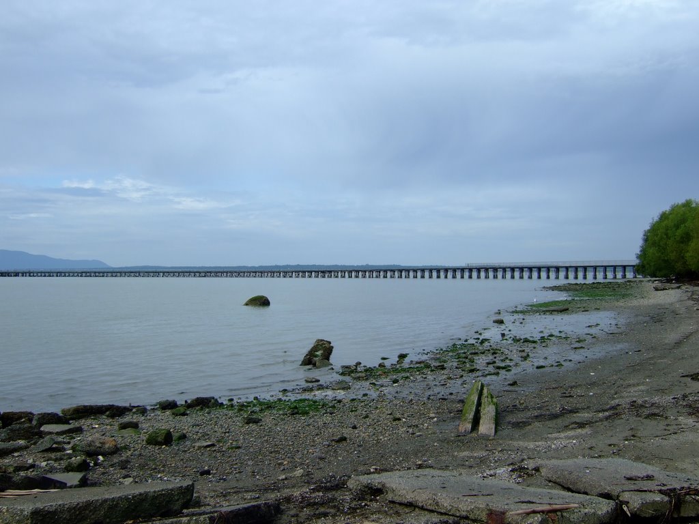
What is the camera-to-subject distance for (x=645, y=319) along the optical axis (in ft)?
89.5

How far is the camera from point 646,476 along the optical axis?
5543 millimetres

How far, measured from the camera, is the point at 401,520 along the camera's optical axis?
4973mm

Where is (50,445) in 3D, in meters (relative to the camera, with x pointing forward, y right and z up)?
(9.16, -4.61, -2.84)

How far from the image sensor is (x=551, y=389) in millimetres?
12648

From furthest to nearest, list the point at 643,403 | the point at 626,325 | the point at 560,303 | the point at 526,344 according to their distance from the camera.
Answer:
1. the point at 560,303
2. the point at 626,325
3. the point at 526,344
4. the point at 643,403

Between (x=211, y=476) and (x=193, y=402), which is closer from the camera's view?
(x=211, y=476)

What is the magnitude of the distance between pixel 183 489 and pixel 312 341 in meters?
21.3

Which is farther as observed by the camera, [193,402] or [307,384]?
[307,384]

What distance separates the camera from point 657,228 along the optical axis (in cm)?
7138

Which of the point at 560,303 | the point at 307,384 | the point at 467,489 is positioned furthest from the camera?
the point at 560,303

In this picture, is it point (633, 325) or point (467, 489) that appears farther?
point (633, 325)

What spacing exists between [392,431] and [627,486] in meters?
4.63

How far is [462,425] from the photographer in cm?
941

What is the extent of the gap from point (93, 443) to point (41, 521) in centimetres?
446

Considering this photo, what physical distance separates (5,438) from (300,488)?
20.7 feet

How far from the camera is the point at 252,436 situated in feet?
31.7

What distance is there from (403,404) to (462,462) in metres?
4.57

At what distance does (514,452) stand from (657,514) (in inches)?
110

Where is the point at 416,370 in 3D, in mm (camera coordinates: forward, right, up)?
(16797, 1883, -3081)

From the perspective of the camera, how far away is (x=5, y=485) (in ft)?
18.2

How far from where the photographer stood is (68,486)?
20.9 feet

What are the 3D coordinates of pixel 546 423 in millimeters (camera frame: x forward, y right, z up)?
(9383, 3113, -2552)
